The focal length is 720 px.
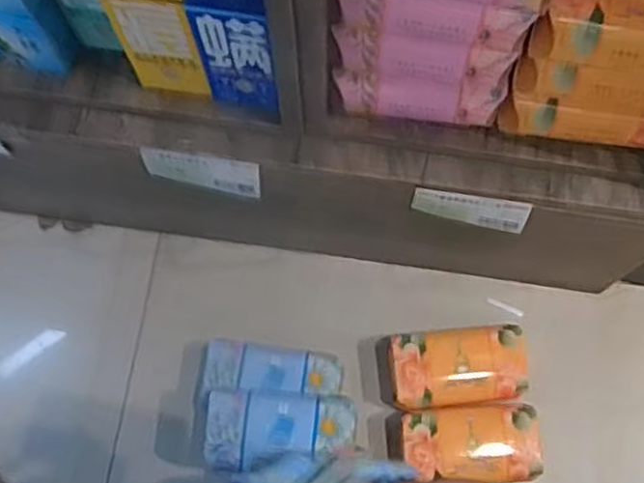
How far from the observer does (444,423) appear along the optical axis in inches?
24.90

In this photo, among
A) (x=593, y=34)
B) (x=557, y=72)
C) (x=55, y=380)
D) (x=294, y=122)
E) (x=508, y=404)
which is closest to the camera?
(x=593, y=34)

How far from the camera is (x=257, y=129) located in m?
0.55

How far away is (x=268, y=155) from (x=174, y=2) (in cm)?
14.2

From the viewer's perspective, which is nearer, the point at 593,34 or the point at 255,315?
the point at 593,34

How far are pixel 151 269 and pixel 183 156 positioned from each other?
21.4 centimetres

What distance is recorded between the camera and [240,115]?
1.780 ft

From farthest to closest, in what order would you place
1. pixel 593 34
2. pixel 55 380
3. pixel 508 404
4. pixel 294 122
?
pixel 55 380, pixel 508 404, pixel 294 122, pixel 593 34

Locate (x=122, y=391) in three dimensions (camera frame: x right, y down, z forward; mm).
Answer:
(-191, 145, 701)

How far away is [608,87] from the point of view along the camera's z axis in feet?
1.48

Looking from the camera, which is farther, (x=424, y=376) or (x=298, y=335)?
(x=298, y=335)

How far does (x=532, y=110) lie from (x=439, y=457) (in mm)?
312

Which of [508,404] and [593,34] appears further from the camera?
[508,404]

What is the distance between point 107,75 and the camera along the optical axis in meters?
0.55

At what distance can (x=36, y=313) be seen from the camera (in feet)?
2.41

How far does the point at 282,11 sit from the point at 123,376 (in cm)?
43.4

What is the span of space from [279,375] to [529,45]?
0.36 m

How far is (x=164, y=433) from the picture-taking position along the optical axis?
0.68 metres

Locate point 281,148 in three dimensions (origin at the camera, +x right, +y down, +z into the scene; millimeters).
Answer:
(-30, -70, 544)

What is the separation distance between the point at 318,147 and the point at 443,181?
9.9 cm

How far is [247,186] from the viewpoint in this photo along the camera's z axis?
56.7cm

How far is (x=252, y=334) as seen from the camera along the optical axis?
2.345 ft

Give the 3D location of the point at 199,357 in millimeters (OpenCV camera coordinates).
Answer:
(-116, 111, 688)
